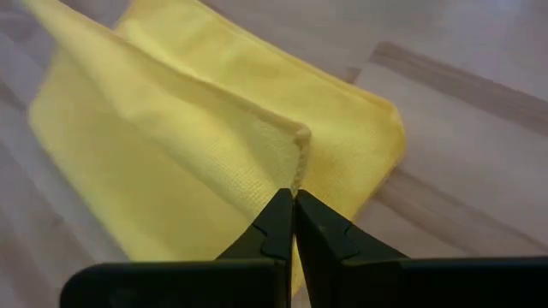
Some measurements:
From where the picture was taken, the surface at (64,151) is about 259mm away.
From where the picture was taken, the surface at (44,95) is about 283mm away.
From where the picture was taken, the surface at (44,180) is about 275mm away.
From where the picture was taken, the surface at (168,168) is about 219mm away.
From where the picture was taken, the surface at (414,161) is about 171mm away.
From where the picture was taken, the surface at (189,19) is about 257mm away.
